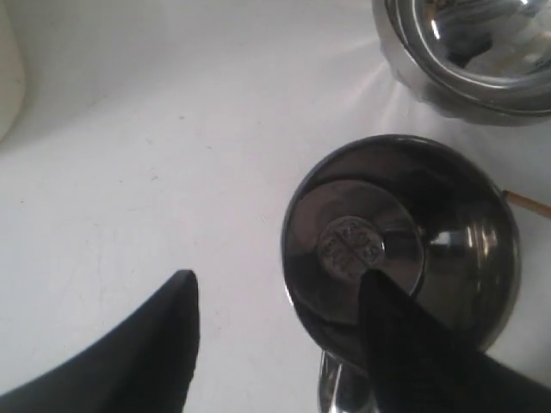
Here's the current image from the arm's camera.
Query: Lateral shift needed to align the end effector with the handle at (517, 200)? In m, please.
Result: 0.130 to the right
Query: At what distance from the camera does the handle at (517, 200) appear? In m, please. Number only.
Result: 0.232
